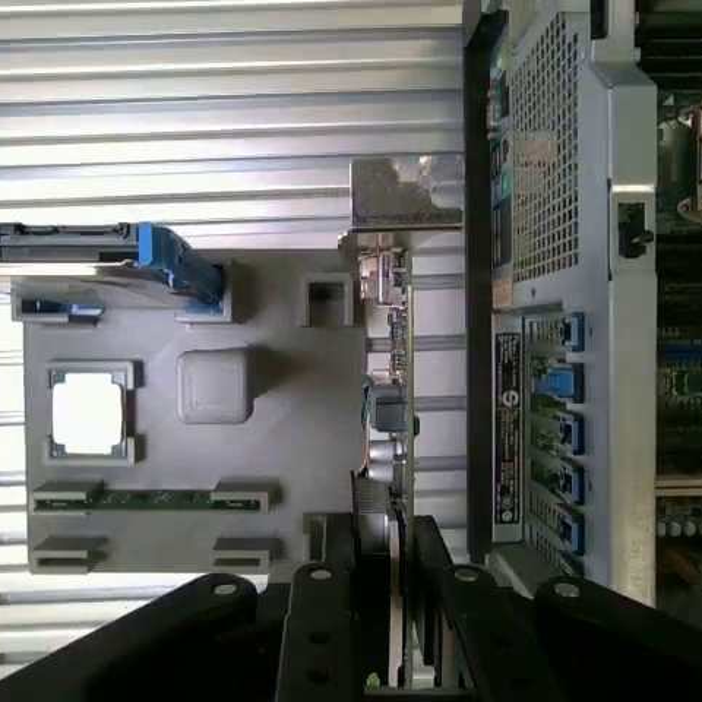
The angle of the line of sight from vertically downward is 2 deg.
